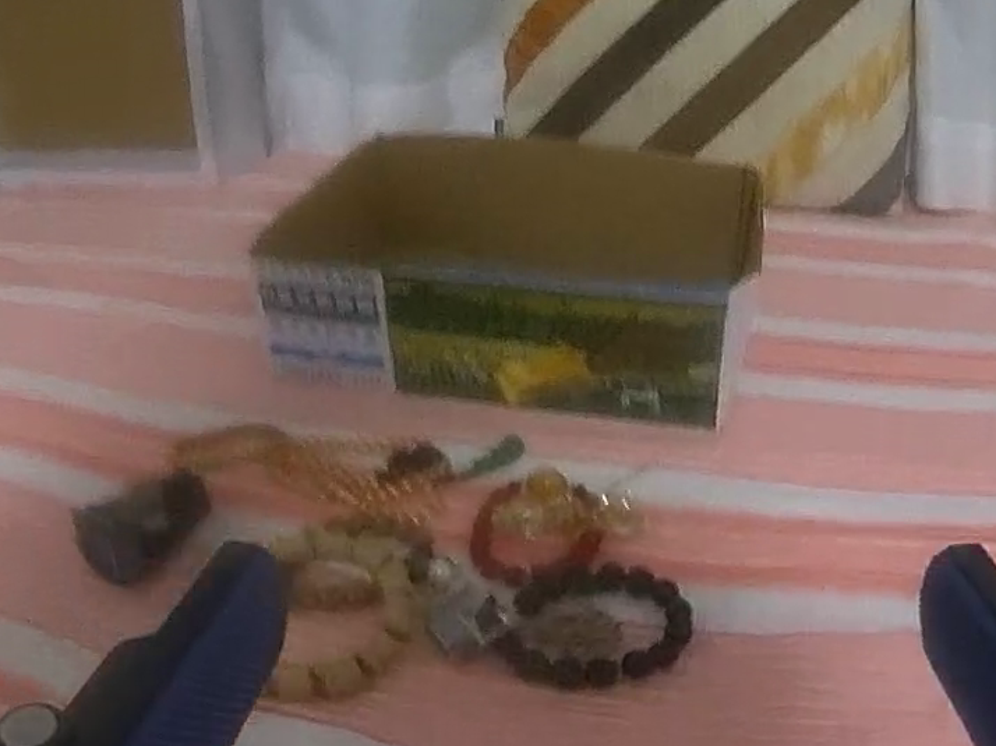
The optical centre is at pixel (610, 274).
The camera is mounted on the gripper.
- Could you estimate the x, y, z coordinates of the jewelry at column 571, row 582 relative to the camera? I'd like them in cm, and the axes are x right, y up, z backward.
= (-1.1, -11.9, -35.4)
